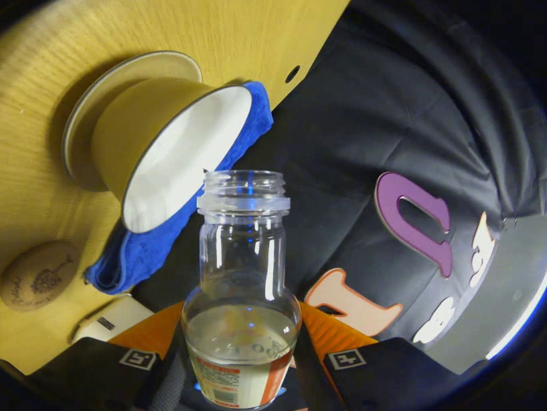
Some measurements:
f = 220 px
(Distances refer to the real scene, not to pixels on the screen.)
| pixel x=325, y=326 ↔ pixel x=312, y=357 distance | 0.03 meters |
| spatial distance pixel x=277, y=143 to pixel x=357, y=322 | 0.54 meters |
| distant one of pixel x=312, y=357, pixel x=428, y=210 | pixel x=428, y=210 |
